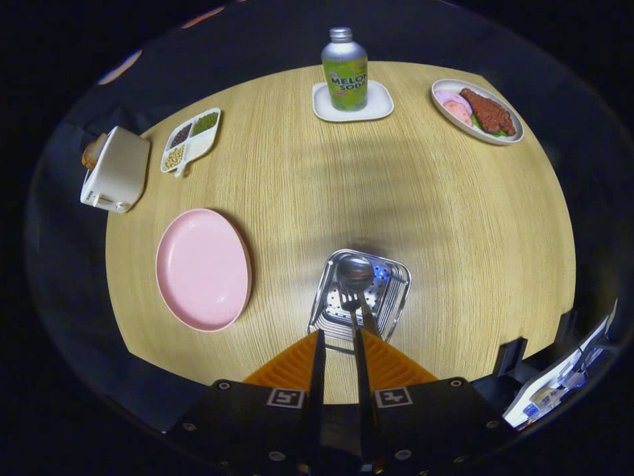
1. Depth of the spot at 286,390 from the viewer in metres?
0.064 meters.
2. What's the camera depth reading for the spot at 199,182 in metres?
0.355 meters.
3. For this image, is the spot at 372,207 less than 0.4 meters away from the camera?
Yes.
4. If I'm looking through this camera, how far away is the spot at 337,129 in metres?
0.313 meters.
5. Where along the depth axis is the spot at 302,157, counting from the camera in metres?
0.318 meters.
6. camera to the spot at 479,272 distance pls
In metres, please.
0.240 meters.
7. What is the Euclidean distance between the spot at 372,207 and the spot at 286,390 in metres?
0.264 meters.
